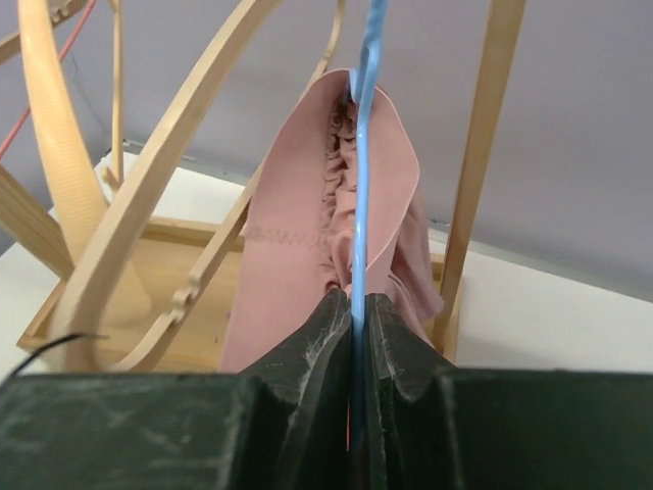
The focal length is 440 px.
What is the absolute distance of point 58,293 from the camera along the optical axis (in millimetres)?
650

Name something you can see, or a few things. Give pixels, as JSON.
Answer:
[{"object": "blue hanger", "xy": [363, 163]}]

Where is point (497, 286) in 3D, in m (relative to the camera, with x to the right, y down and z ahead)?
(0.258, 0.062, 0.643)

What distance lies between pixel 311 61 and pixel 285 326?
18.91 inches

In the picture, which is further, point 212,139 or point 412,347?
point 212,139

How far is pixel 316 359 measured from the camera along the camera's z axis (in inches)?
3.35

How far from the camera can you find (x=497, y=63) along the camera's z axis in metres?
0.235

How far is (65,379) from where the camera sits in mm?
36

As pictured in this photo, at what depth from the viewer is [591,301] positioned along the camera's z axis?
610 millimetres

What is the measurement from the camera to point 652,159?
0.467m

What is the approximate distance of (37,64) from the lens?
20.8 centimetres

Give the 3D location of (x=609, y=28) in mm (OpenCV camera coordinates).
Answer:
(268, -206, 390)

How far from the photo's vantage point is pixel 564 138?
49.9 cm

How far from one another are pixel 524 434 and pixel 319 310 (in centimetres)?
9.0

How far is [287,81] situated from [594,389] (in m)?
0.652

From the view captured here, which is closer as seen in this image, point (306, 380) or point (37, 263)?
point (306, 380)

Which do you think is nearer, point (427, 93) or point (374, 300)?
point (374, 300)

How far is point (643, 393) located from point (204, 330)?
2.145ft
